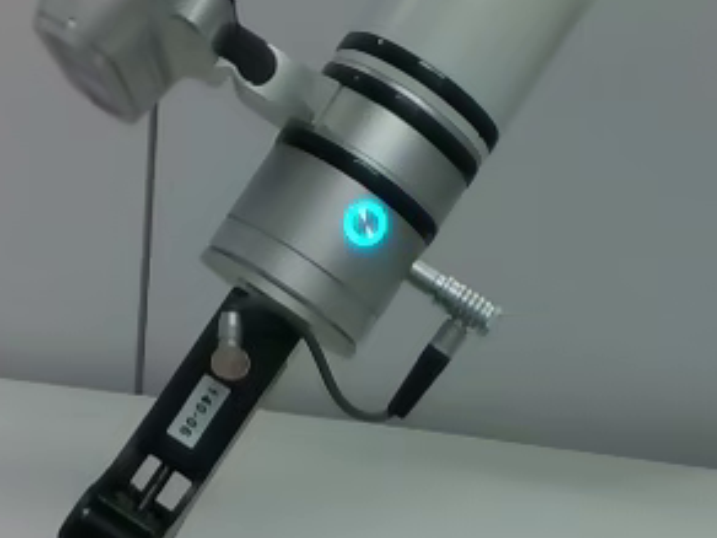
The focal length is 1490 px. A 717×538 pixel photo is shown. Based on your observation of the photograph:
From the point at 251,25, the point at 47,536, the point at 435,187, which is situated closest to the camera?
the point at 435,187

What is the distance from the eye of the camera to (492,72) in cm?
44.0

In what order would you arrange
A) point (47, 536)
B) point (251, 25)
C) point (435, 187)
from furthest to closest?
point (251, 25) → point (47, 536) → point (435, 187)

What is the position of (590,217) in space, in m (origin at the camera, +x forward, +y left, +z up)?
(0.788, -0.121, 0.027)

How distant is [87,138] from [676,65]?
1.001 ft

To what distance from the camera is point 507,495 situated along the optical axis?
0.716m

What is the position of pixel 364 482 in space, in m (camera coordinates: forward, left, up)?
(0.716, -0.003, -0.103)

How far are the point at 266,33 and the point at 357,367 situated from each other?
18.5 centimetres

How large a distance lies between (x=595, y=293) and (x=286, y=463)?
19.4cm

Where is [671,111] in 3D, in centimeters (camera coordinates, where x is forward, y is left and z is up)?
(77.1, -15.8, 7.9)

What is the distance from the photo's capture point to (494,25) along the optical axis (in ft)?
1.444

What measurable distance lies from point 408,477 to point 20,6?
31.2 centimetres

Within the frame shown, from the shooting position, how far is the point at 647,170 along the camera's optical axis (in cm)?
78.0

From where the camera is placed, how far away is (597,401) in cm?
81.3

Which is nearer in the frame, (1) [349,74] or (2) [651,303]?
(1) [349,74]

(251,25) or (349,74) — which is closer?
(349,74)

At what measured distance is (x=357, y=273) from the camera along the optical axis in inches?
16.86

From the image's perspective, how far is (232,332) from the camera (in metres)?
0.437

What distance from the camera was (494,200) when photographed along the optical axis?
78.9 cm

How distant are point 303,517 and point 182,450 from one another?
0.234 meters

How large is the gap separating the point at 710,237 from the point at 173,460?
0.429 m

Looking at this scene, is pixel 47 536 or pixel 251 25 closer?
pixel 47 536

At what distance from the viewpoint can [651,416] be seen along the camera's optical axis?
81.3 cm
